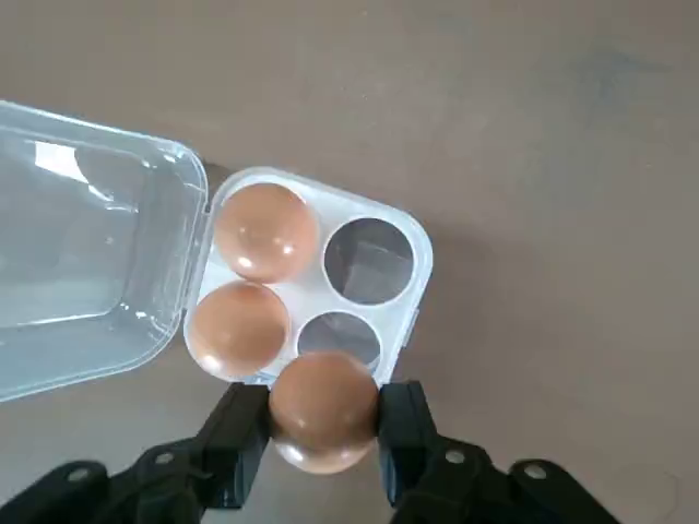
> ok so the surface at (680, 163) and the surface at (30, 165), which one is further away from the camera in this shot
the surface at (680, 163)
> depth of the surface at (377, 335)
around 19.9 cm
> At what distance from the camera does the surface at (614, 78) appear?
around 19.8 cm
> does the surface at (499, 265) exceed 41 cm in distance from the camera
no
> Can you tell how far the surface at (262, 131) is from the camera?
around 21.2 cm
